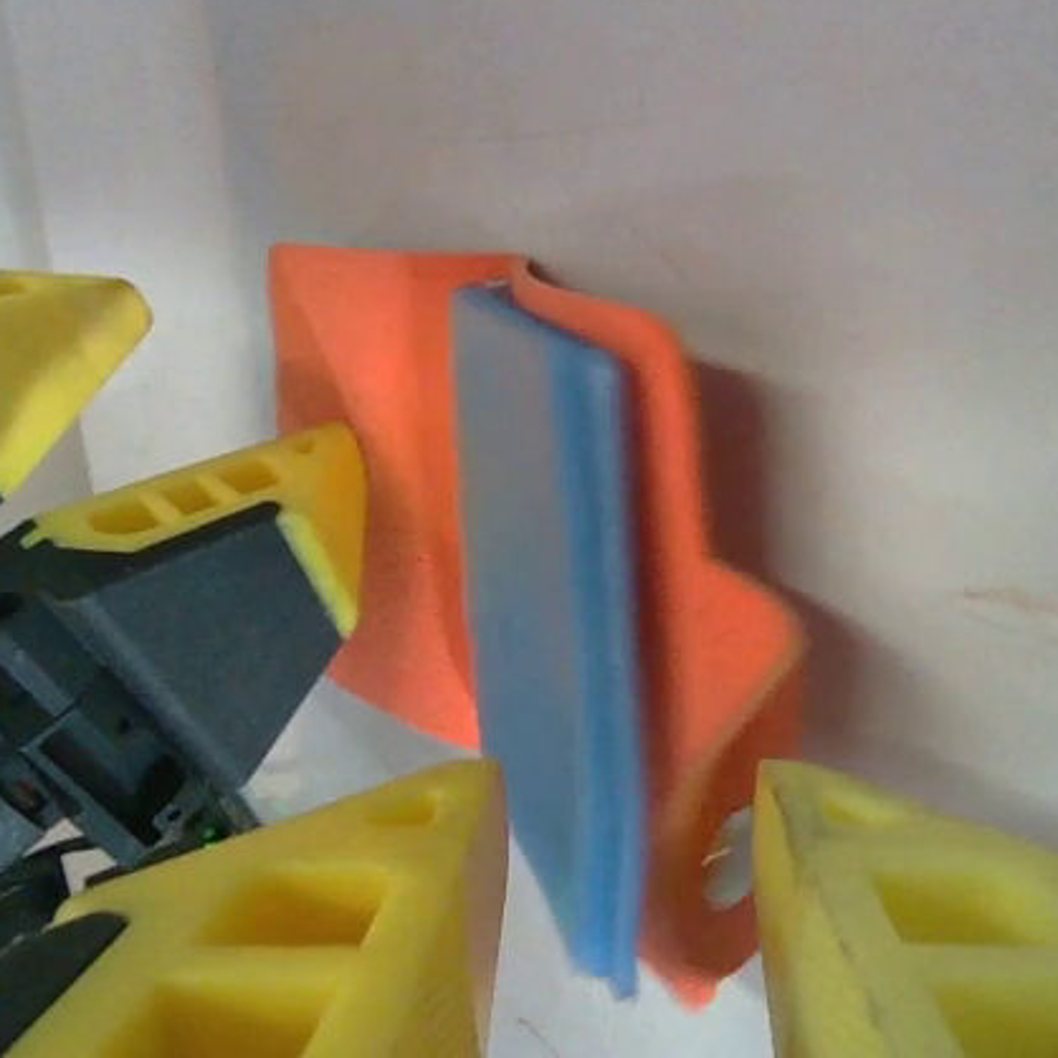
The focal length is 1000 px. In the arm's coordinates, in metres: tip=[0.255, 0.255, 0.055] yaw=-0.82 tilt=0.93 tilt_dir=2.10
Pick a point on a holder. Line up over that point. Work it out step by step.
Holder: pixel (380, 479)
Spot straight below the gripper: (919, 667)
Offset right in the image ≈ -0.120 m
Offset up in the image ≈ -0.004 m
Image right, in the arm's axes = (cos(yaw), sin(yaw)) = (cos(-0.82), sin(-0.82)) = (0.682, -0.731)
Image up, in the arm's axes = (-sin(yaw), cos(yaw)) = (0.731, 0.682)
Move = offset right * image right + offset up * image up = -0.120 * (0.682, -0.731) + (-0.004) * (0.731, 0.682) = (-0.085, 0.085) m
Goal = tip + move = (0.255, 0.255) + (-0.085, 0.085) = (0.170, 0.340) m
Length of the move = sqrt((-0.085)^2 + 0.085^2) = 0.120 m
Lined up before moving (within 0.02 m)? 0.120 >= 0.02, so no
